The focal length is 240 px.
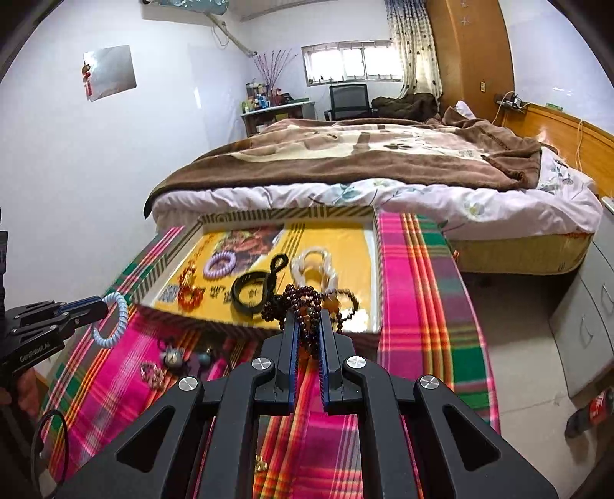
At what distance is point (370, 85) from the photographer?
81.52 inches

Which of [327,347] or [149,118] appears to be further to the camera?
[149,118]

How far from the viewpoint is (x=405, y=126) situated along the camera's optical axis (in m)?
1.44

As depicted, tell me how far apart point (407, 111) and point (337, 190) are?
1.91 metres

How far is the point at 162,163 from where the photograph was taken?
1416 mm

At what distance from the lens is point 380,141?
3.461 ft

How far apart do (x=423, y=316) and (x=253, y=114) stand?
2803mm

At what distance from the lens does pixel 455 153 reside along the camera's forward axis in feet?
2.81

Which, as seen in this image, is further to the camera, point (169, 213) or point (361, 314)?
point (169, 213)

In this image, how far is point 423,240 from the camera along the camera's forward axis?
1.061 feet

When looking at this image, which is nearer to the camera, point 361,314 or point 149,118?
point 361,314

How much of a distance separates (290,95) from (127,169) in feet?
6.84

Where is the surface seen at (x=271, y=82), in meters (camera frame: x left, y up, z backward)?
(0.408, 2.130, -2.275)

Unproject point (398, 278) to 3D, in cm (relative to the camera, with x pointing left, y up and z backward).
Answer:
(-11.5, -2.6, -27.5)

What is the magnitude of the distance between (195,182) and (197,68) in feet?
5.67

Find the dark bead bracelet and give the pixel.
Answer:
[303, 303]

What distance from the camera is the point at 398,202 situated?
22.06 inches

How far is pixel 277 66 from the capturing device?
2151 millimetres
